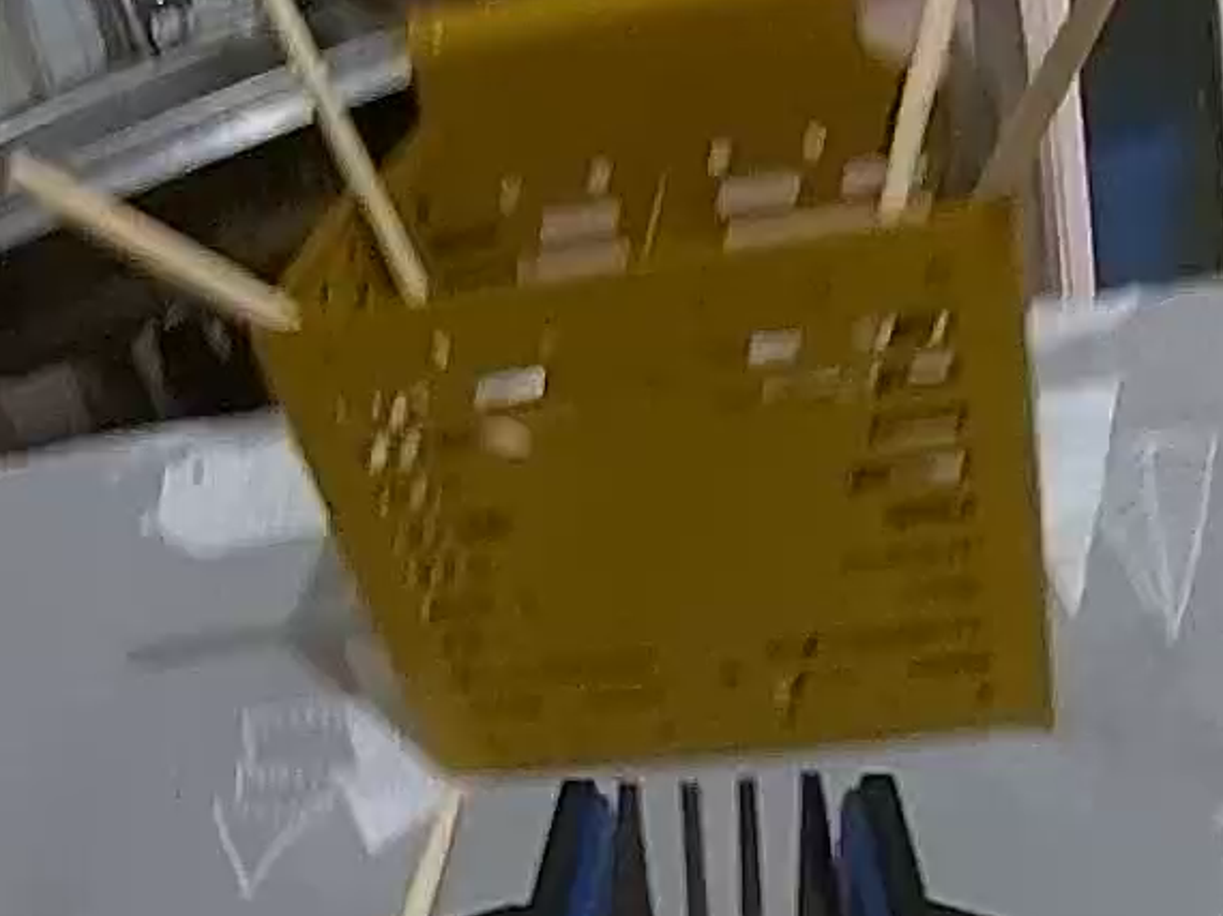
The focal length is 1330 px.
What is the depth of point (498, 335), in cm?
25.1
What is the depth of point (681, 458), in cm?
26.4
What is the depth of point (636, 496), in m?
0.270
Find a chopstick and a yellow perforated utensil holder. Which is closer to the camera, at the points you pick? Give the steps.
Chopstick: at (398, 237), depth ≈ 31.2 cm
Yellow perforated utensil holder: at (685, 468), depth ≈ 26.5 cm
Depths: 26.5 < 31.2
Closer to the camera: yellow perforated utensil holder
